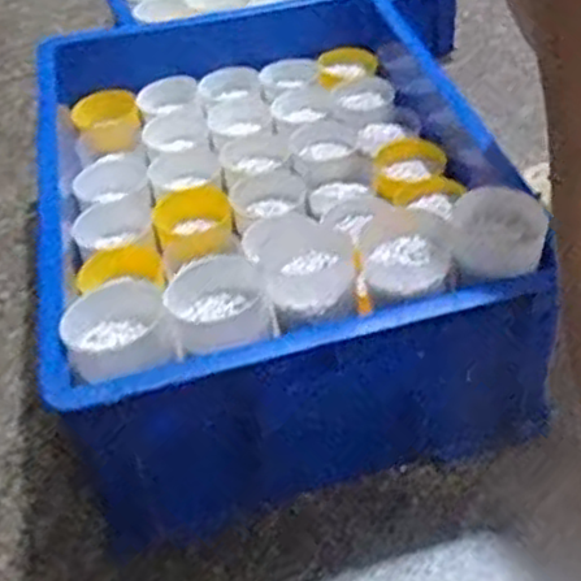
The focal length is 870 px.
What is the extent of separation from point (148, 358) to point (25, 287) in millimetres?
345

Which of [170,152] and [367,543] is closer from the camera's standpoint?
[367,543]

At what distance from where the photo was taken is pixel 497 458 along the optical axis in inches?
25.23

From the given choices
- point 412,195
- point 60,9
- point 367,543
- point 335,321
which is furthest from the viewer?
point 60,9

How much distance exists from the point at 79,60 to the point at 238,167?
19.4cm

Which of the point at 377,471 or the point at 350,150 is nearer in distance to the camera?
the point at 377,471

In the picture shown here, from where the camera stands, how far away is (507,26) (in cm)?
106.8

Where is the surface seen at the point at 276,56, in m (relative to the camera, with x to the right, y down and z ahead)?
(-0.016, -0.244, 0.894)

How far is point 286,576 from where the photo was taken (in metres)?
0.618

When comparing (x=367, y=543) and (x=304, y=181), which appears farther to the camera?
(x=304, y=181)

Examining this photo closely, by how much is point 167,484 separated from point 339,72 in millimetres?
446

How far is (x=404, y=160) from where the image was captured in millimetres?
761

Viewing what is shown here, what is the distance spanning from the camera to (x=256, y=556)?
0.629 meters

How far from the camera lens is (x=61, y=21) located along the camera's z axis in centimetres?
119.8

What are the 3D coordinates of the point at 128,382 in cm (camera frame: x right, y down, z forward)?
(-9.4, 5.2, 53.2)

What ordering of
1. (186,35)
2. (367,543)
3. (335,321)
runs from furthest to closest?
1. (186,35)
2. (367,543)
3. (335,321)

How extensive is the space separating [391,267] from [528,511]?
0.195m

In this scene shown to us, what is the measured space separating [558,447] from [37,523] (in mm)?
374

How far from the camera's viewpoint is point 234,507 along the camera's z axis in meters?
0.655

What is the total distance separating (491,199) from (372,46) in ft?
1.242

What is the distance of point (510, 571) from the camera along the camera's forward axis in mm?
592

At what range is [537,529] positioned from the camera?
602 millimetres

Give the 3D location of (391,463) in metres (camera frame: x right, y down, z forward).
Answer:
(0.076, 0.126, 0.663)
